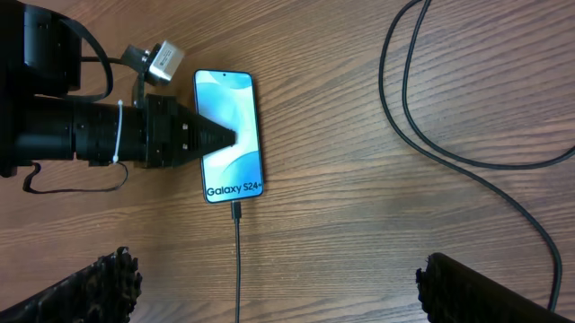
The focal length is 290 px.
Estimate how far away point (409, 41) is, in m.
0.325
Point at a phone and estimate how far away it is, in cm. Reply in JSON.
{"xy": [232, 170], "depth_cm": 34.8}
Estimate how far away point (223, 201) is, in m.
0.346
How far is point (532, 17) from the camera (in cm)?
28.5
